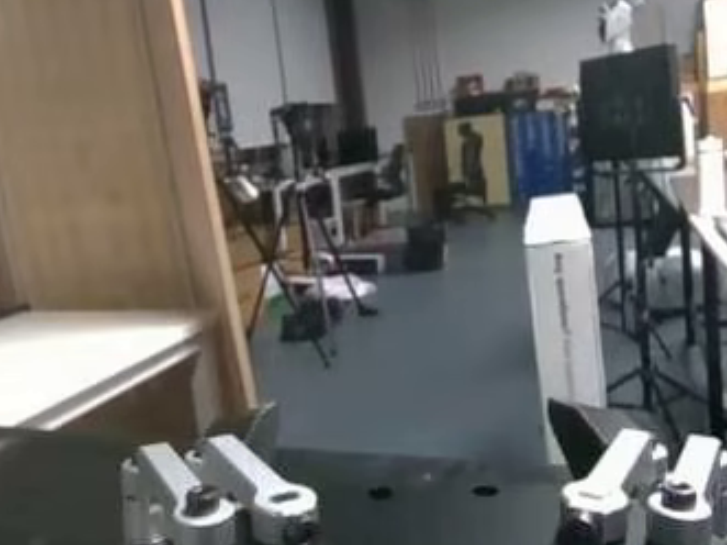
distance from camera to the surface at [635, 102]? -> 2.1 meters
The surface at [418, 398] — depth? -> 3.0 meters
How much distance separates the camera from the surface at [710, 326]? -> 2.1 meters
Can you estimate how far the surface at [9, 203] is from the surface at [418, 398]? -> 1.8 meters
